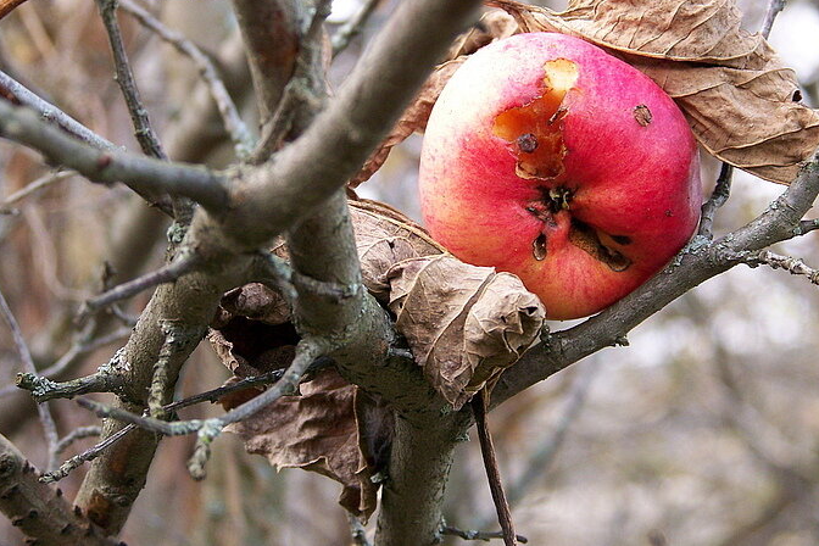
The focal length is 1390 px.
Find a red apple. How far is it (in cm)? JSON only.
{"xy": [558, 170], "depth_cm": 33.2}
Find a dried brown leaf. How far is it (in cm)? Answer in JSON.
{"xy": [729, 74], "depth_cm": 34.1}
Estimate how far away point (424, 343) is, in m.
0.312
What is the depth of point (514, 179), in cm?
33.1
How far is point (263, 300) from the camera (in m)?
0.311
